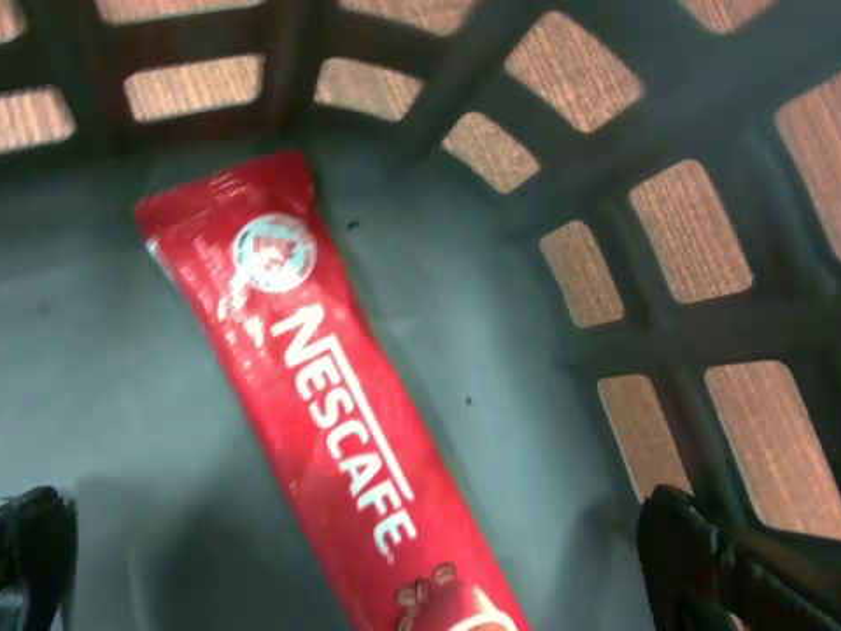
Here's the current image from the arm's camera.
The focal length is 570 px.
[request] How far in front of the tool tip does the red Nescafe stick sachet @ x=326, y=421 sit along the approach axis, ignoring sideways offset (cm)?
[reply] 1.9
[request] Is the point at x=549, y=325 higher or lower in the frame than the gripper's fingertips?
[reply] higher
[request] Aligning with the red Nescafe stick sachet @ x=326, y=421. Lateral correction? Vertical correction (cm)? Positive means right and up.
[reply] (-0.6, +0.6)
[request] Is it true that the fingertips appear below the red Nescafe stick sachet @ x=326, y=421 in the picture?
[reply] yes
